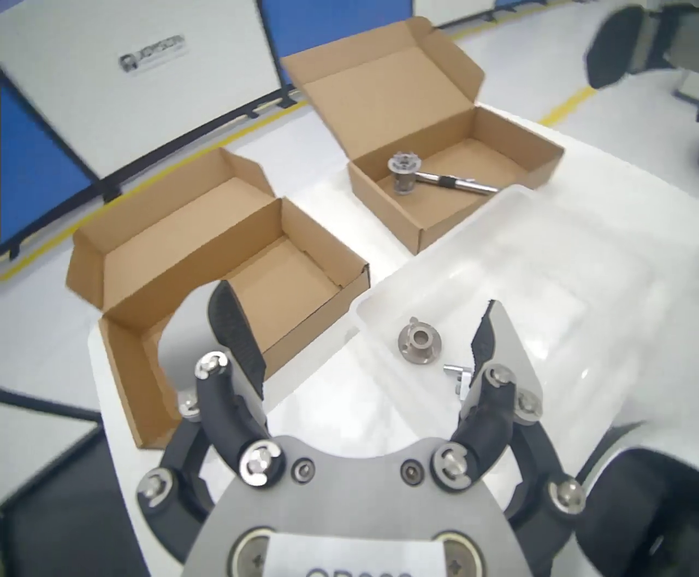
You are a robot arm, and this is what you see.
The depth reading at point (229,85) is 169 centimetres.
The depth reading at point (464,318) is 36 centimetres.
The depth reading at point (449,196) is 47 centimetres.
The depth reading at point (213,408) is 7 centimetres.
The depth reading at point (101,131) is 141 centimetres.
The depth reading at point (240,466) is 6 centimetres.
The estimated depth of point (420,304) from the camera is 37 centimetres.
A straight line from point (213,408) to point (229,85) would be 228 centimetres long.
